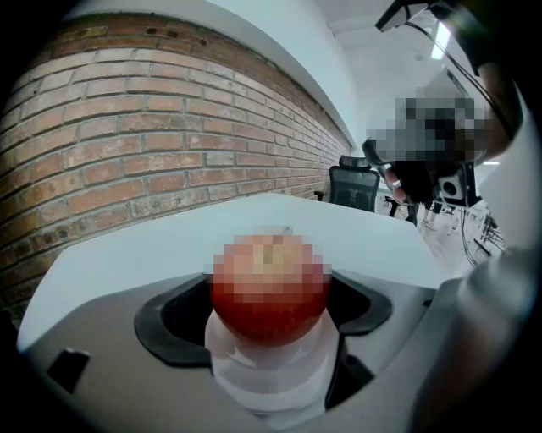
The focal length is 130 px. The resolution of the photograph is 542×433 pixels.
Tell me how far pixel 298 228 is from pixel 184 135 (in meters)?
0.407

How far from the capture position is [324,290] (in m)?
0.077

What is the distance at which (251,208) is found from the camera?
389mm

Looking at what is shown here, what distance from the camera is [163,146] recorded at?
261mm

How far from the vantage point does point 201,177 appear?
372 millimetres

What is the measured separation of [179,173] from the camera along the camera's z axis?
31.8cm

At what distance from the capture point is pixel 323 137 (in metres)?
1.031

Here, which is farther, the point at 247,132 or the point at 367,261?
the point at 247,132

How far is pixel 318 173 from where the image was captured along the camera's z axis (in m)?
1.089

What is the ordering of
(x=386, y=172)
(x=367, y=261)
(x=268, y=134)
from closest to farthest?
(x=386, y=172), (x=367, y=261), (x=268, y=134)

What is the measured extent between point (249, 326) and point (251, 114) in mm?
618

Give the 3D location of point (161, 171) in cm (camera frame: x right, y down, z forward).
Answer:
(-29.8, -12.0, 27.6)

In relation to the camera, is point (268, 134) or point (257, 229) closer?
point (257, 229)

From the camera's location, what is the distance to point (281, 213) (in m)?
0.345

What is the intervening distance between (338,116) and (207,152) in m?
1.290

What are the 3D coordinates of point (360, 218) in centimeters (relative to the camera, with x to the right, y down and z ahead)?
(24.6, 1.0, 30.6)

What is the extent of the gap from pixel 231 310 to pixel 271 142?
64.9 centimetres
